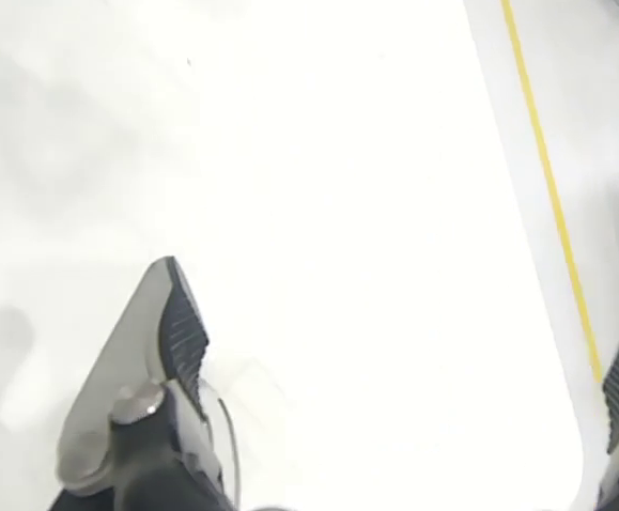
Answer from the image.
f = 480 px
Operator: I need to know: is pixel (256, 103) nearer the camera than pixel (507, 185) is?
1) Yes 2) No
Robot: 1) Yes
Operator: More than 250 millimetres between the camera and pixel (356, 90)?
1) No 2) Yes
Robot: 2) Yes
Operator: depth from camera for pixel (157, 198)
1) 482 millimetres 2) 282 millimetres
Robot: 2) 282 millimetres
